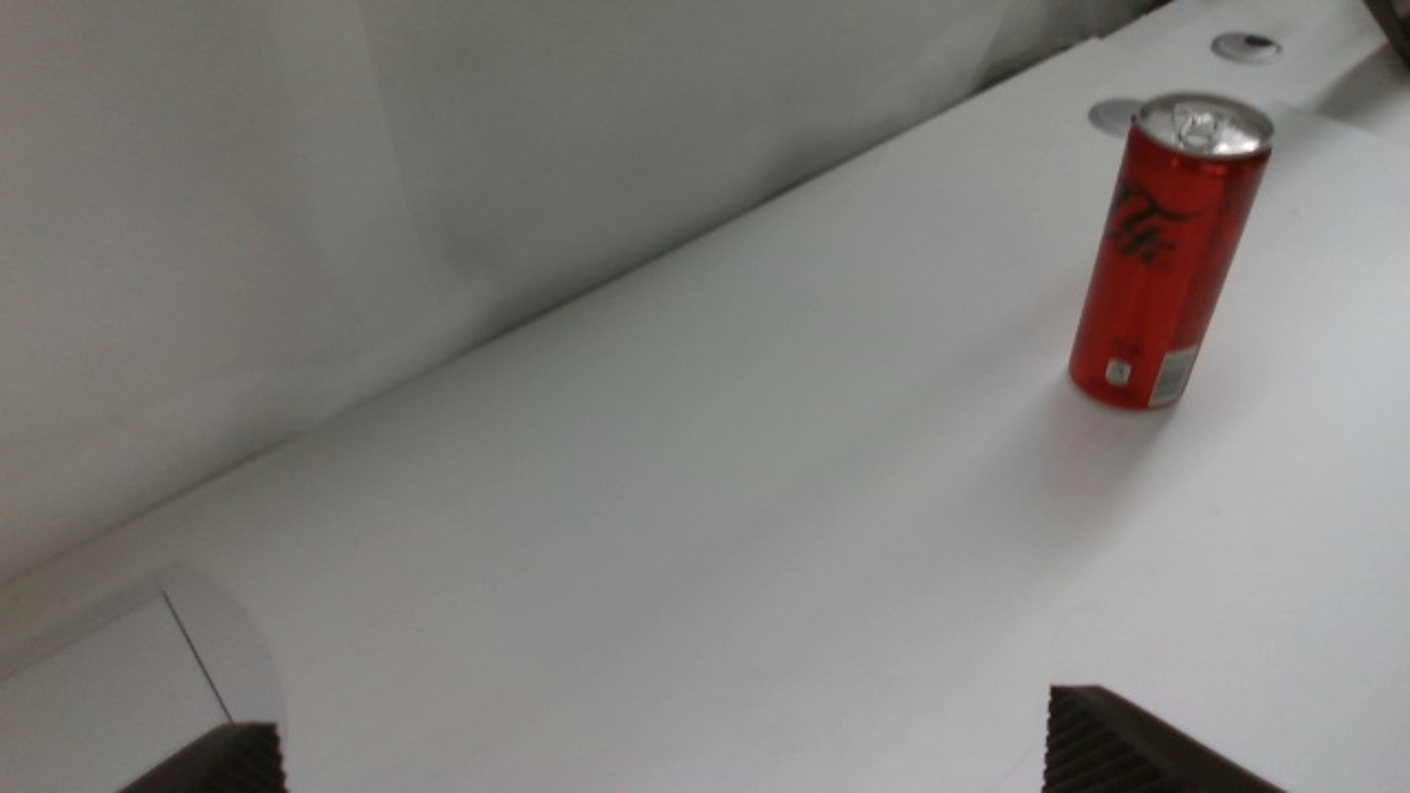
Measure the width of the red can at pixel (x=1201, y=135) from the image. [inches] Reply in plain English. I'd estimate 2.0 in.
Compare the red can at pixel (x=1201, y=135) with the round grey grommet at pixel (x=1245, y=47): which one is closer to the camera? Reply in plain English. the red can
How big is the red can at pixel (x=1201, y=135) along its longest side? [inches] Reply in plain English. Around 5.4 in long.
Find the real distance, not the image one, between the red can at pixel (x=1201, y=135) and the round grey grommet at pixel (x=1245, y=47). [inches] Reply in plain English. Roughly 17.7 in in a straight line.
